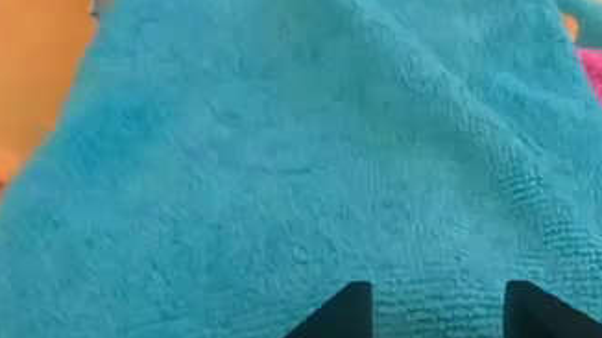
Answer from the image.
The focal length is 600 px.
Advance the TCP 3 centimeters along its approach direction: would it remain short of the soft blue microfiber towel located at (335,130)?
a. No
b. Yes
b.
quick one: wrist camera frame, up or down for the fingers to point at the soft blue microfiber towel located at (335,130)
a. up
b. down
a.
